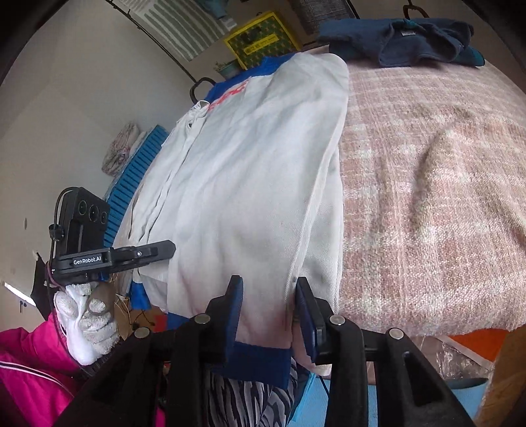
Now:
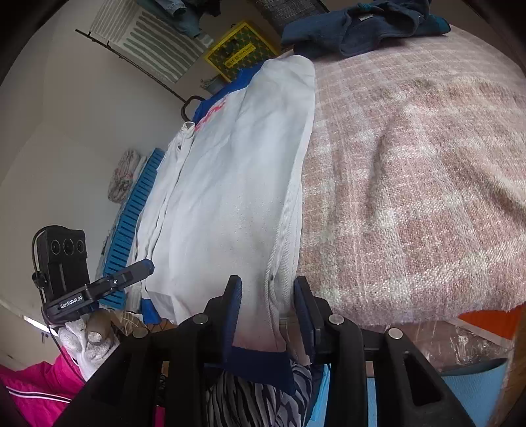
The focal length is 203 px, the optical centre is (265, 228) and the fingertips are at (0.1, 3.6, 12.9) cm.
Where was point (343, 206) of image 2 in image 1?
[388, 216]
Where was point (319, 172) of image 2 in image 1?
[360, 176]
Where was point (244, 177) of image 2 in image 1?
[265, 165]
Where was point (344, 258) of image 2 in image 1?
[388, 268]
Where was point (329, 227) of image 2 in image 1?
[373, 235]
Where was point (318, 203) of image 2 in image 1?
[360, 208]
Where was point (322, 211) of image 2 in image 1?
[364, 217]
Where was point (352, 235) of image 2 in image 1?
[396, 246]
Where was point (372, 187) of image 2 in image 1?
[417, 203]
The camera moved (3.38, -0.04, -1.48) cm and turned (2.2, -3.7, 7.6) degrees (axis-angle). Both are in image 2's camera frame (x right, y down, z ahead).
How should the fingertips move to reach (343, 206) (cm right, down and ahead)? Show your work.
Match in image 1: (388, 216)
Lens distortion: too large to triangulate
Estimated depth ≈ 12.2 cm
Right of the camera ≈ 5.0 cm
Down from the camera ≈ -1.4 cm
From the fingertips = (right, down, depth) - fingertips = (5.0, -1.4, 12.2) - (0.1, 3.6, 12.9) = (4.9, -5.0, -0.7) cm
Between the fingers? no
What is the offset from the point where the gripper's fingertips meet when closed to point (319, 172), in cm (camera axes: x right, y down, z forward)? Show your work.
Match in image 1: (360, 176)
Lens distortion: too large to triangulate
Estimated depth ≈ 15.1 cm
Right of the camera ≈ 4.2 cm
Down from the camera ≈ -4.4 cm
From the fingertips = (right, down, depth) - fingertips = (4.2, -4.4, 15.1) - (0.1, 3.6, 12.9) = (4.1, -8.0, 2.2) cm
Between the fingers? no
